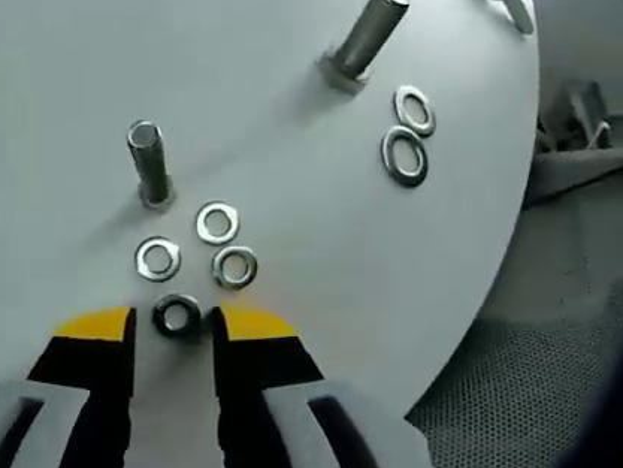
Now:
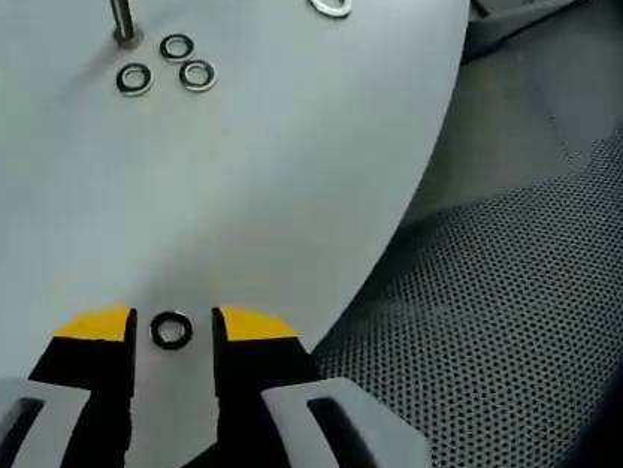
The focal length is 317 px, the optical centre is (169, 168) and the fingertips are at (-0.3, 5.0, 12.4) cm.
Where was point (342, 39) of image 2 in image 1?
[412, 212]
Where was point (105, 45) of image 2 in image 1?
[129, 202]
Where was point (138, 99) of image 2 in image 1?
[159, 285]
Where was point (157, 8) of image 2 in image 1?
[203, 151]
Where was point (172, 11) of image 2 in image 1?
[220, 160]
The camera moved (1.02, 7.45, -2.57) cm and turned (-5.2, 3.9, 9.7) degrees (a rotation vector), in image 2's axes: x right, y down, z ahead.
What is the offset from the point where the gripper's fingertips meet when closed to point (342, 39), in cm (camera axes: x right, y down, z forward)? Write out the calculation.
In image 1: (412, 212)
Lens distortion: too large to triangulate
Depth by eye ~ 16.9 cm
Right of the camera ~ 11.1 cm
Down from the camera ~ -8.3 cm
Offset = (right, down, depth) - fingertips = (11.1, -8.3, 16.9) - (-0.3, 5.0, 12.4) = (11.4, -13.3, 4.5) cm
Between the fingers? no
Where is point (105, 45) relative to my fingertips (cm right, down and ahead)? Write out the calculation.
In image 1: (129, 202)
Lens distortion: small
Corrected for the turn = (129, 202) rotated by (5.2, -3.9, -9.7) degrees = (111, 182)
Disparity in y = 182 - 45 = 137 px
Pixels from centre = 182 - 168 = 14 px
Depth = (focal length * move down - pixels from centre * move ahead) / disparity = (317 * 7.45 - 14 * (-2.57)) / 137 = (2361.65 - (-35.98)) / 137 = 2397.63 / 137 = 17.5 cm
Right of the camera ~ -3.8 cm
Down from the camera ~ -7.3 cm
Offset = (right, down, depth) - fingertips = (-3.8, -7.3, 17.5) - (-0.3, 5.0, 12.4) = (-3.5, -12.3, 5.1) cm
Between the fingers? no
